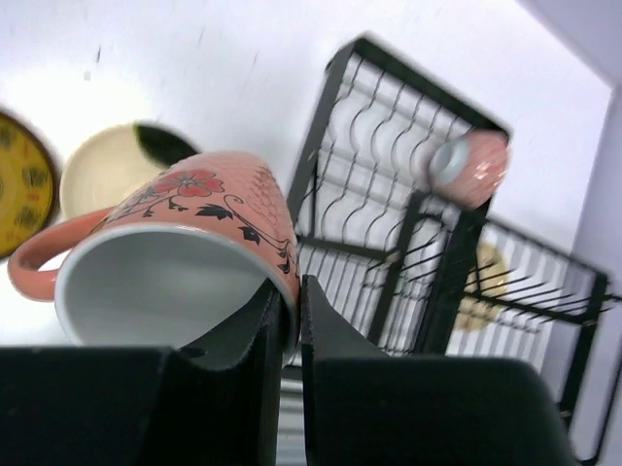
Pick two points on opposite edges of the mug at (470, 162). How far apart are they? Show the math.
True size ≈ 9.2 cm
Opposite edges: (440, 147), (501, 178)
Size in pixels = √((501 − 440)² + (178 − 147)²) = 68 px
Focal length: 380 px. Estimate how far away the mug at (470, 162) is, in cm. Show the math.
Depth = focal length × true size ÷ size in pixels = 380 × 9.2 ÷ 68 = 51.4 cm
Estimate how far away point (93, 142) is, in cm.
37.4
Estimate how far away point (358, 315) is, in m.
0.550
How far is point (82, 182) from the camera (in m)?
0.376
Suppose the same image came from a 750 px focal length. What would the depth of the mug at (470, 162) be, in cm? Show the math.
Depth = focal length × true size ÷ size in pixels = 750 × 9.2 ÷ 68 = 101.5 cm
